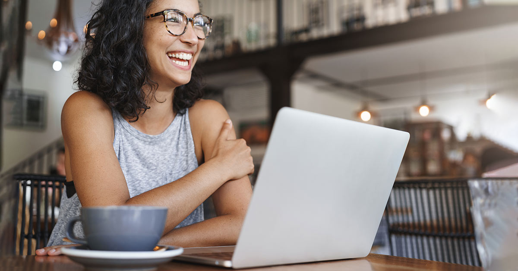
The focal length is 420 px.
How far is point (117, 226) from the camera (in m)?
0.475
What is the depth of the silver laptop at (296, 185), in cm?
55.5
